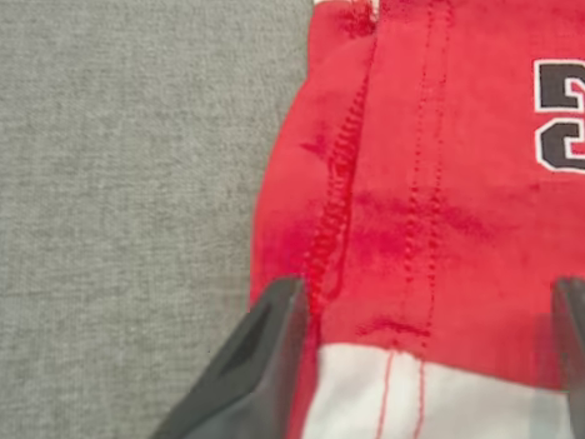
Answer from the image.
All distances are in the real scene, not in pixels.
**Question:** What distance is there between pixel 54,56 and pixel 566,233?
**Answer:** 13 centimeters

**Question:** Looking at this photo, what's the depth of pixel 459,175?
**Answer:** 12 centimeters

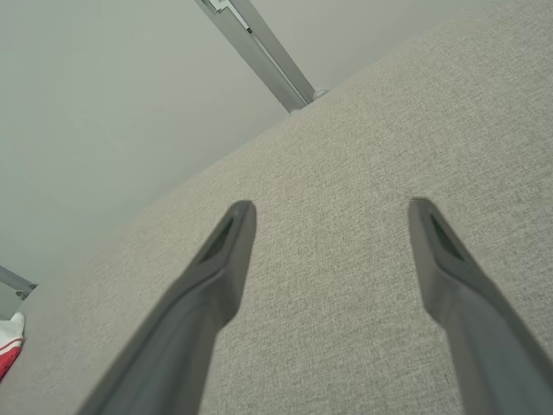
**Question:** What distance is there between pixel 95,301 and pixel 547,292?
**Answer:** 42 centimeters

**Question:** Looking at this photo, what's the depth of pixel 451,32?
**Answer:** 33 centimeters

